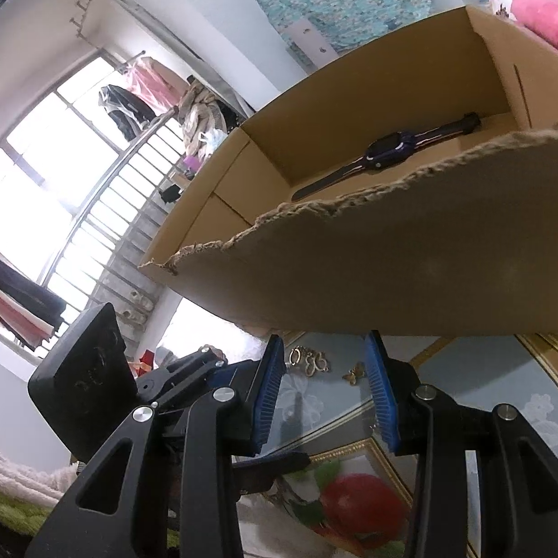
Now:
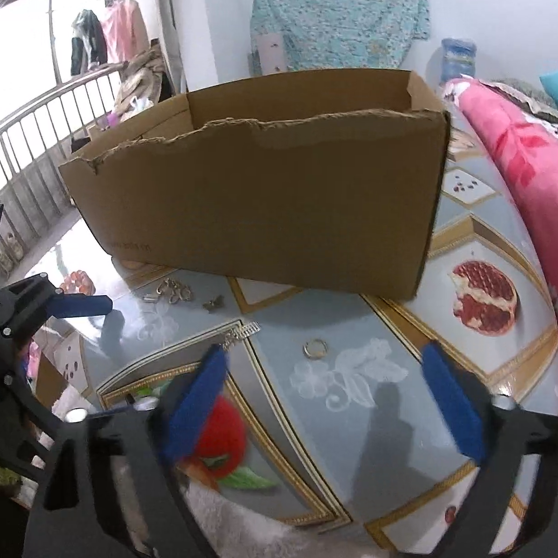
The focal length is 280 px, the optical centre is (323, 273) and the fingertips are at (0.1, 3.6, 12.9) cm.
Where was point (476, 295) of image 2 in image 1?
out of view
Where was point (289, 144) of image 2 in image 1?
[377, 224]
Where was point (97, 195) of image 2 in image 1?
[189, 286]
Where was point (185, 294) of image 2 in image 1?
[321, 364]
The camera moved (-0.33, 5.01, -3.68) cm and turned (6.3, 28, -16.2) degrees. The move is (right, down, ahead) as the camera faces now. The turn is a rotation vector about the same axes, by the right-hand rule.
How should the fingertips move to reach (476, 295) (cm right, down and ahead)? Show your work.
Match in image 1: out of view, so can't triangulate
Depth ~ 16.5 cm
Right of the camera ~ 10.1 cm
Down from the camera ~ 1.4 cm
From the fingertips = (right, down, depth) - fingertips = (10.1, 1.4, 16.5) - (0.1, 3.6, 12.9) = (10.0, -2.2, 3.6) cm
If I closed now, would that point be between the fingertips? no
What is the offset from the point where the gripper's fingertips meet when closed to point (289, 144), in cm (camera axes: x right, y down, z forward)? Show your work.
Match in image 1: (377, 224)
Lens distortion: too large to triangulate
Depth ~ 11.0 cm
Right of the camera ~ -1.4 cm
Down from the camera ~ -5.5 cm
From the fingertips = (right, down, depth) - fingertips = (-1.4, -5.5, 11.0) - (0.1, 3.6, 12.9) = (-1.5, -9.1, -1.9) cm
If I closed now, would that point be between the fingertips? no
